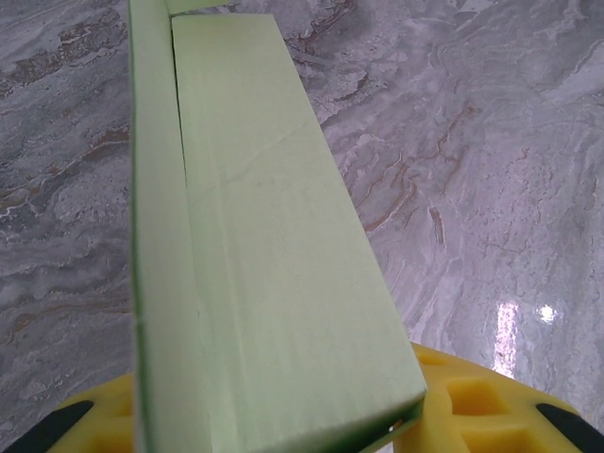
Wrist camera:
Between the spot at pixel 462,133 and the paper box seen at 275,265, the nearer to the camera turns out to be the paper box seen at 275,265.
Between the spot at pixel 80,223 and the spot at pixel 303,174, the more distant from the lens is the spot at pixel 80,223.
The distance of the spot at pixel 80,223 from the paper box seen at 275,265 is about 180 millimetres.
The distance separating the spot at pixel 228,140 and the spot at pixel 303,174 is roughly 22 millimetres.
